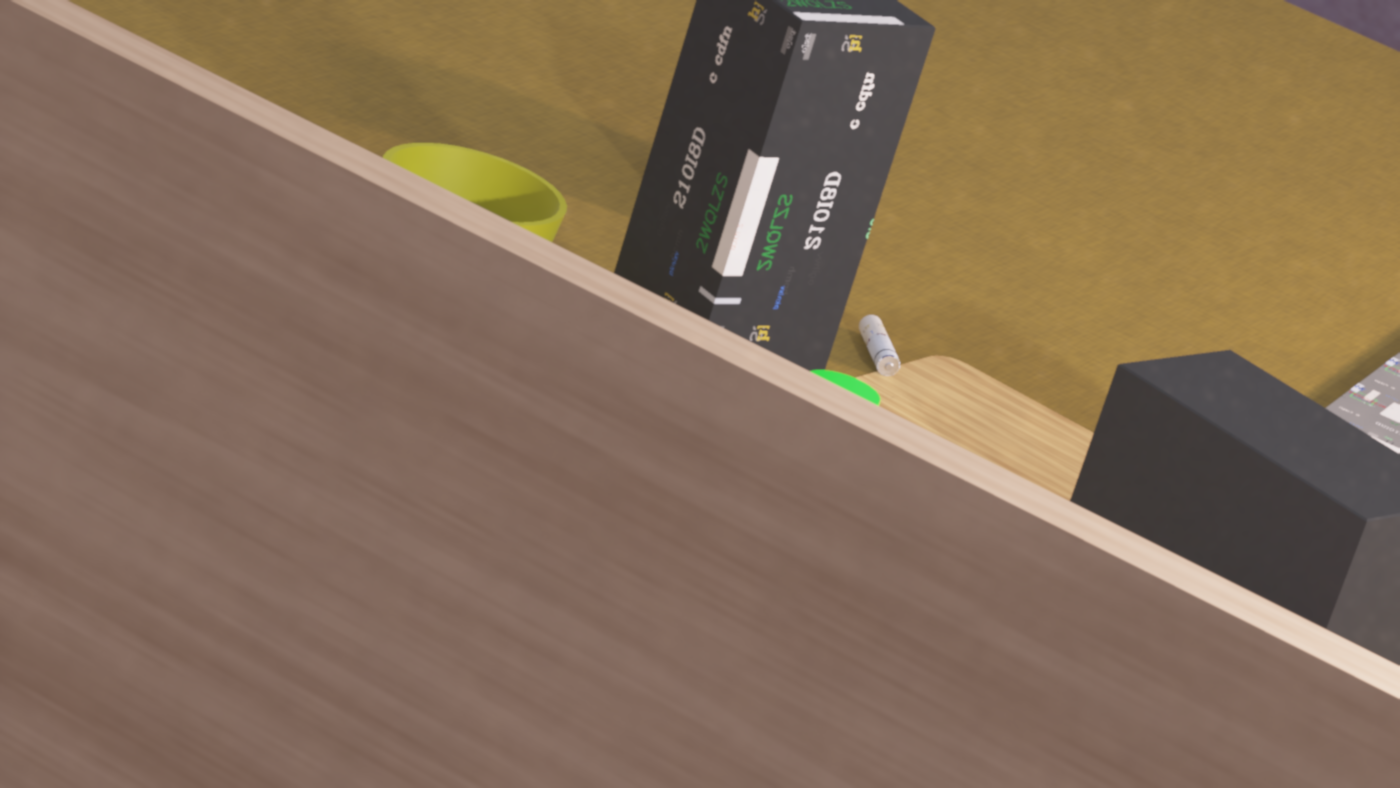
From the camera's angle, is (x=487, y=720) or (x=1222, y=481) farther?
(x=1222, y=481)

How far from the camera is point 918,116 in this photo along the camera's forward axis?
2.401m

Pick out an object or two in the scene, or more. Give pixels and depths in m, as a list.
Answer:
- box (774,164): 1.823 m

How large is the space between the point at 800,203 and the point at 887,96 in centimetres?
5.5

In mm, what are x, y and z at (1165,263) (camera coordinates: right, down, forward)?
(233, -65, 2300)

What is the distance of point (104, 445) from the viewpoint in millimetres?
1445

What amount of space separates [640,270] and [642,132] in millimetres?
384

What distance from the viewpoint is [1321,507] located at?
71.29 inches

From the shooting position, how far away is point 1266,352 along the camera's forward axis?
7.296ft

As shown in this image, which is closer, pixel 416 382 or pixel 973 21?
pixel 416 382

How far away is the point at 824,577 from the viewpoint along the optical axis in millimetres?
1325

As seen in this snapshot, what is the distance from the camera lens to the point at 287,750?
143.4cm

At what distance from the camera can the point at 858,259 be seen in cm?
187.5

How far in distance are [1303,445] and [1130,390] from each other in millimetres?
74

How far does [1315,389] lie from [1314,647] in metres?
0.949

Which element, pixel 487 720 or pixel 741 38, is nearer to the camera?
pixel 487 720

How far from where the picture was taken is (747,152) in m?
1.823

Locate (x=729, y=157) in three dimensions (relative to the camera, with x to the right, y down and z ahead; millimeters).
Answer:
(12, -94, 1832)
